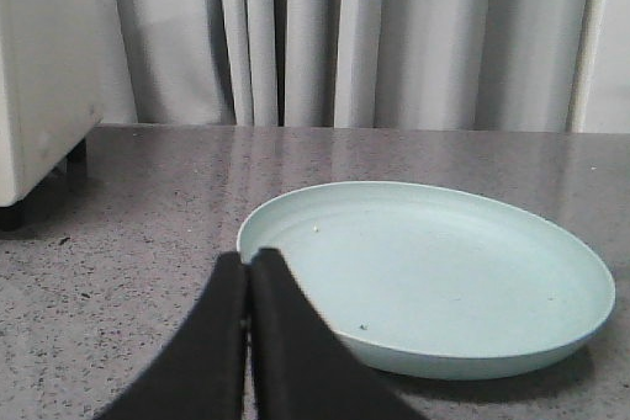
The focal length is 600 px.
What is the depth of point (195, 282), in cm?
35.1
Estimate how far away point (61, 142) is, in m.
0.456
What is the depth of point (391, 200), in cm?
43.1
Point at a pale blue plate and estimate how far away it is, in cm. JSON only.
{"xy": [441, 283], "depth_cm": 34.6}
